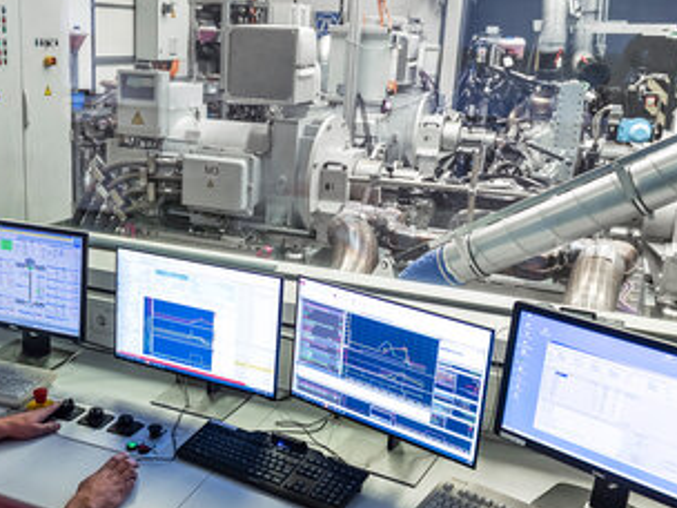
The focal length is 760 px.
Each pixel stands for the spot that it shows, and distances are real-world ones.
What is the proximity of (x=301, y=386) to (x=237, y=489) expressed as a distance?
306mm

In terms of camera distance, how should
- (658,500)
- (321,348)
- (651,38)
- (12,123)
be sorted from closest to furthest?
(658,500) < (321,348) < (12,123) < (651,38)

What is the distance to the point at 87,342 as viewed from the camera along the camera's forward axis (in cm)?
220

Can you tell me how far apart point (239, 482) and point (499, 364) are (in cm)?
67

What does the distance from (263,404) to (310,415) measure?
130mm

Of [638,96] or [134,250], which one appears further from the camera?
[638,96]

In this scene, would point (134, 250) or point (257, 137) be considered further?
point (257, 137)

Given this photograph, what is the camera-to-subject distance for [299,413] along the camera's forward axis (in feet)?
6.28

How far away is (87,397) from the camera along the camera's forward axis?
1900 millimetres

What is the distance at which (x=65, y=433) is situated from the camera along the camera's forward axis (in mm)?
1723

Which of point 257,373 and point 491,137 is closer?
point 257,373

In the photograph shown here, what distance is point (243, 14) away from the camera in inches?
190

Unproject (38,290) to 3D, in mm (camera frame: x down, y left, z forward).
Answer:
(99, 807, 1984)

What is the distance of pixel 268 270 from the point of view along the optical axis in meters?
1.87

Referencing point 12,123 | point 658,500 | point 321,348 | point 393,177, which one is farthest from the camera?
point 393,177

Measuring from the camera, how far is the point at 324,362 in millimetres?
1731

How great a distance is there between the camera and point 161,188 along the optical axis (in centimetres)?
330

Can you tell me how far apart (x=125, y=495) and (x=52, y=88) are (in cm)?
227

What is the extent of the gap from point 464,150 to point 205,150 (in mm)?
1524

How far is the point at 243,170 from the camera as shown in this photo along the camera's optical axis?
119 inches

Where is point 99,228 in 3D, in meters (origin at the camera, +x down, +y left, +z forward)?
(-0.12, 1.12, 3.45)

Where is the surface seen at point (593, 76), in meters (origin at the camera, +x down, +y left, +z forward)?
(-1.20, -1.71, 5.26)

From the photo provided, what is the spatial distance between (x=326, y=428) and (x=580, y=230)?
119cm
